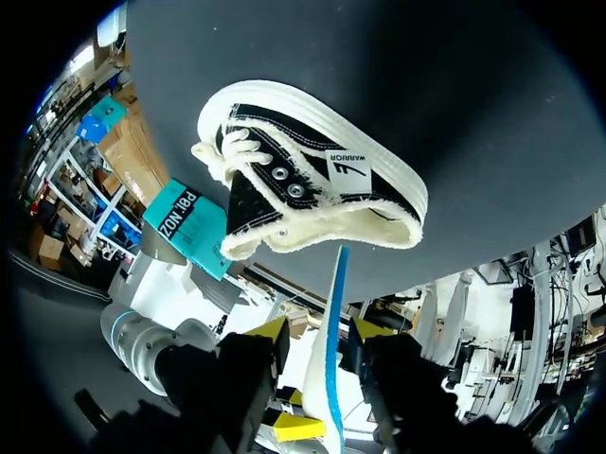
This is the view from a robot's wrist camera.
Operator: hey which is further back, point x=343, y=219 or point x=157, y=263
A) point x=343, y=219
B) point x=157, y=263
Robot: B
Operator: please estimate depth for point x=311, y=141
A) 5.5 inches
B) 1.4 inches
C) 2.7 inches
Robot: A
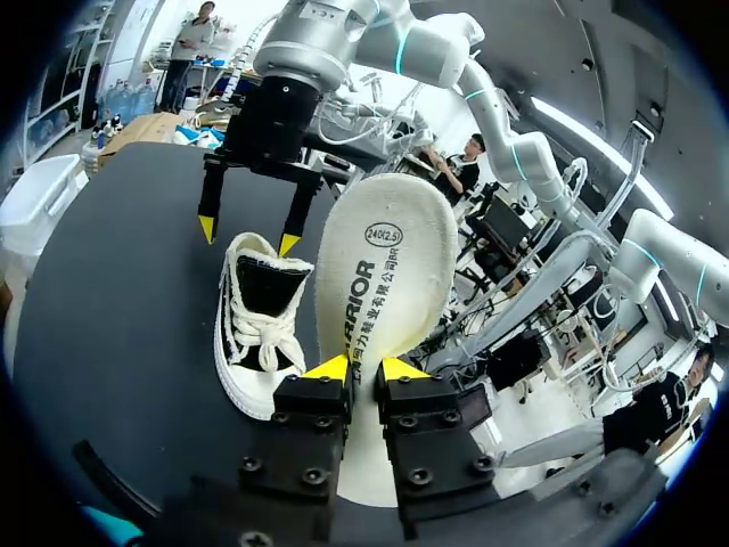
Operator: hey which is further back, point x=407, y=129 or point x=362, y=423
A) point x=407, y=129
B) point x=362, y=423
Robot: A
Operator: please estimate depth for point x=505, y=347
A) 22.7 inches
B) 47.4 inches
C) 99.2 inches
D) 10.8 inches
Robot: B
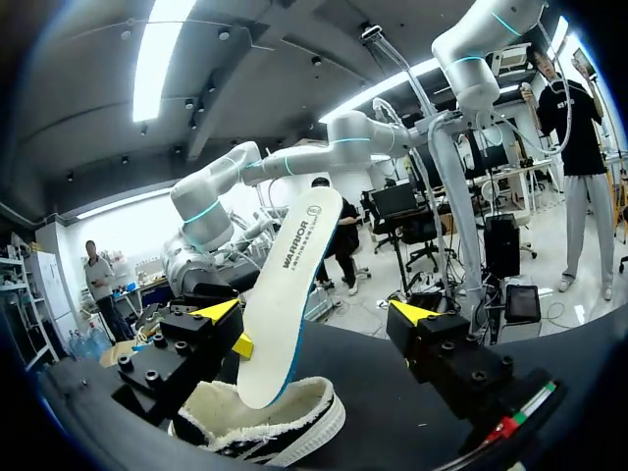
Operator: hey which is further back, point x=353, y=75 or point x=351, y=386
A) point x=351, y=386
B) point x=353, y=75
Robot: B
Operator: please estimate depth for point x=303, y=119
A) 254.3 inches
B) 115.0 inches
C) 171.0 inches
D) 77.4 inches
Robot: C
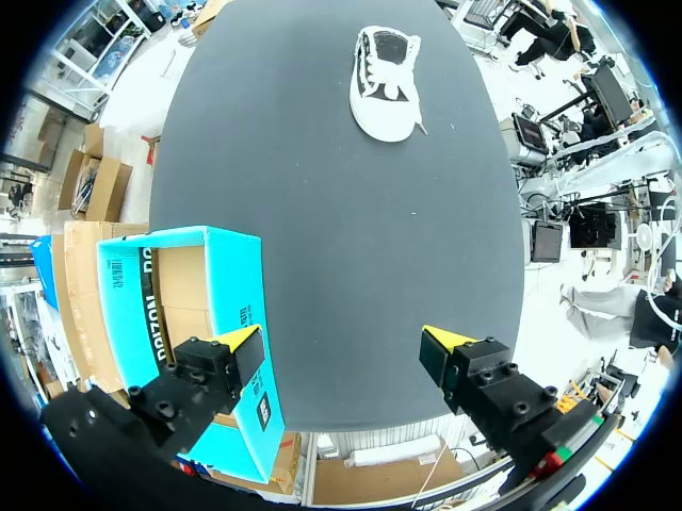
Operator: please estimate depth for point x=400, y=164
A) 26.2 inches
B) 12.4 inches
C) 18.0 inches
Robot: B
